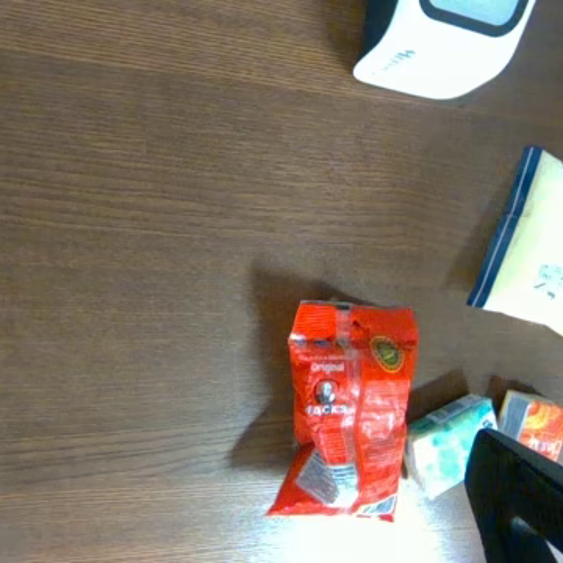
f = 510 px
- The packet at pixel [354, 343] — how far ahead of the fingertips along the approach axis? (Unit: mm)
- 222 millimeters
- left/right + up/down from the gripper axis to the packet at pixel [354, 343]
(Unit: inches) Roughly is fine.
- 4 inches to the right / 5 inches down
